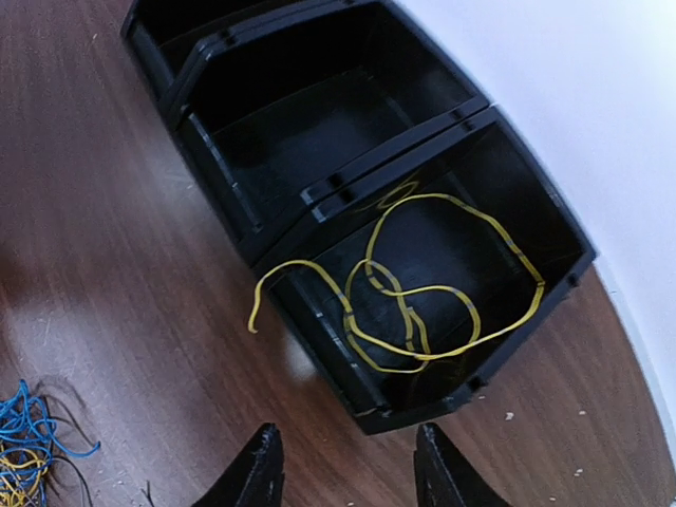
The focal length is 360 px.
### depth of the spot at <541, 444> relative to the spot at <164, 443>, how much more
Around 43 millimeters deeper.

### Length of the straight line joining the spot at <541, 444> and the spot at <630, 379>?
I'd say 135 millimeters.

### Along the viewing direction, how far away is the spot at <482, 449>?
That's 230 millimeters.

